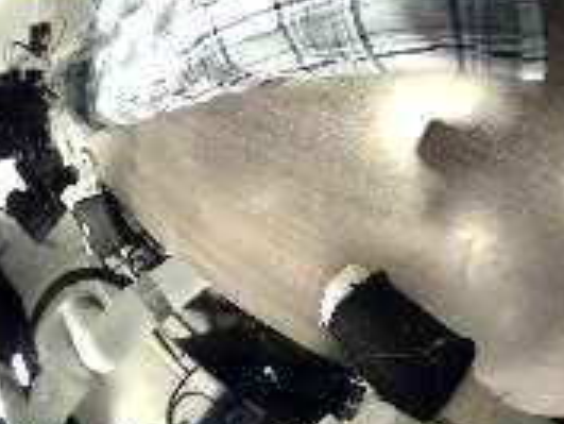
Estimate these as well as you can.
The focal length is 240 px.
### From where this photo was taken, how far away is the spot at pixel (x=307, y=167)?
Depth: 6.0in.

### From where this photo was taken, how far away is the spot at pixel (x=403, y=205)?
Depth: 4.9in.

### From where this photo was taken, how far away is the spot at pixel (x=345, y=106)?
Depth: 4.6in.

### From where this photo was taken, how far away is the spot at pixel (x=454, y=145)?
Depth: 3.6in.

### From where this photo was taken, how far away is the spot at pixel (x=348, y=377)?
Depth: 16.9in.

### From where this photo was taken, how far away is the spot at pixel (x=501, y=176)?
Depth: 3.3in.

